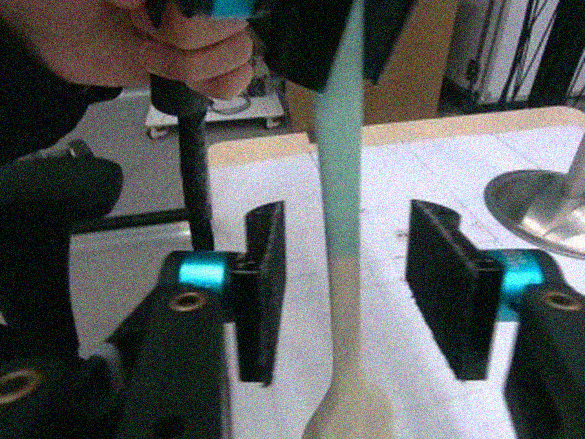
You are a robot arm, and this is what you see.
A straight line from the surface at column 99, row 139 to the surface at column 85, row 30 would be 2106 mm long.
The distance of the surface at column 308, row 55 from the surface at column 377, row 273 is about 266 mm.
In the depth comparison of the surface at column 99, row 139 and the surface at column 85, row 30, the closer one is the surface at column 85, row 30.
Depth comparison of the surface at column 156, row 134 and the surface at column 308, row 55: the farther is the surface at column 156, row 134.
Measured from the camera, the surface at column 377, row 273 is 322 mm away.
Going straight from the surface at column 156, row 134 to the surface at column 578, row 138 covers 1900 mm.
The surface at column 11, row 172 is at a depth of 377 mm.
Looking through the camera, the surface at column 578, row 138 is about 510 mm away.
